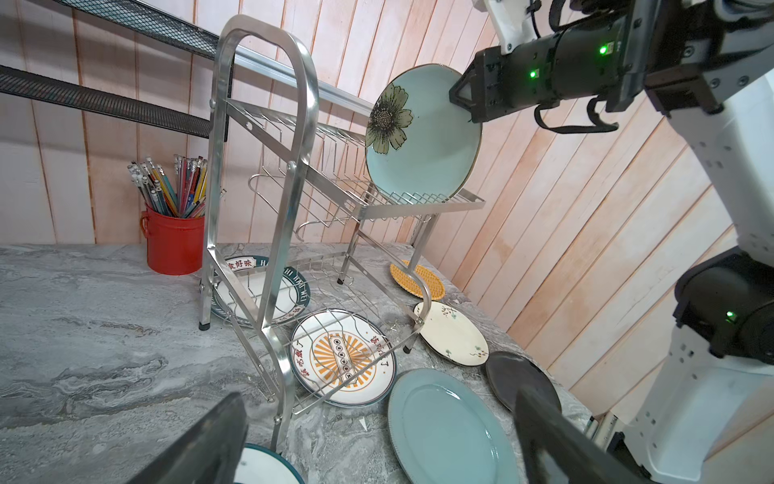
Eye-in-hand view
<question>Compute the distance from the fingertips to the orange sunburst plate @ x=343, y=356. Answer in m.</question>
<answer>About 0.429 m.</answer>
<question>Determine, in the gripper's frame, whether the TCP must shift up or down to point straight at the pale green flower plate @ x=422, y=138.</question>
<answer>You'd move up.</answer>
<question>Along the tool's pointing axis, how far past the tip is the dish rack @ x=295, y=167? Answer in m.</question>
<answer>0.173 m more.</answer>
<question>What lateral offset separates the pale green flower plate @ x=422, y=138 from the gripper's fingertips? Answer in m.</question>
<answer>Something like 0.076 m right.</answer>
